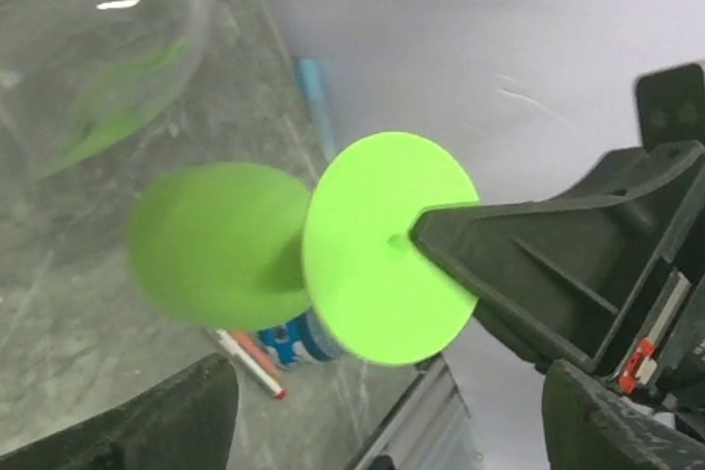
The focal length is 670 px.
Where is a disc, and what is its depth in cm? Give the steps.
Location: (391, 307)
Opposite edges: (387, 363), (391, 133)
Size in pixels = sqrt((391 - 387)^2 + (363 - 133)^2) = 230 px
Physical size ≈ 7.3 cm
Distance from the camera = focal length * physical size / size in pixels = 670 * 7.3 / 230 = 21.3 cm
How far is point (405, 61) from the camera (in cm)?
68.6
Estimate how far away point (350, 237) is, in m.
0.21
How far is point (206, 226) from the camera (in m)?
0.27
